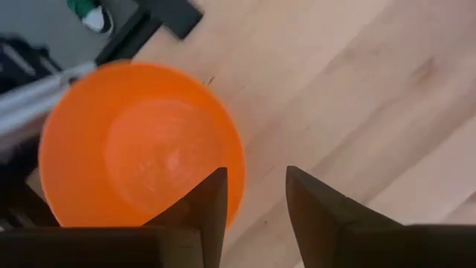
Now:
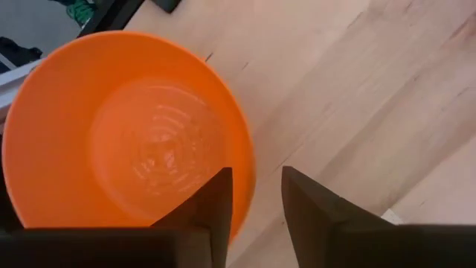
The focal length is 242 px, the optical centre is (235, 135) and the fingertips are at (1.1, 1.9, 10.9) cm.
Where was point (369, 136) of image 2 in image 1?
[345, 150]
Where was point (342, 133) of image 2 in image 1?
[322, 146]
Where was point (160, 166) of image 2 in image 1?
[164, 167]
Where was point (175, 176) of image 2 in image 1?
[176, 174]
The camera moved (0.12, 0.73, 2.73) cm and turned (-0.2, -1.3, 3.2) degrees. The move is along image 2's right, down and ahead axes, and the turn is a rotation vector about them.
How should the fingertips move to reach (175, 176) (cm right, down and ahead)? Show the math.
Match in image 1: (176, 174)
Lens distortion: small
Without the rotation = (176, 174) rotated by (0.2, 1.3, -3.2) degrees = (184, 176)
Parallax in x = 184 - 175 = 9 px, too small to triangulate
Depth by eye ≈ 14.6 cm
Right of the camera = (x - centre x) * depth / focal length = (175 - 235) * 14.6 / 242 = -3.6 cm
Down from the camera = (y - centre y) * depth / focal length = (176 - 135) * 14.6 / 242 = 2.5 cm
Offset = (right, down, depth) - fingertips = (-3.6, 2.5, 14.6) - (1.1, 1.9, 10.9) = (-4.7, 0.6, 3.7) cm
Would closing now pinch that exact spot? no
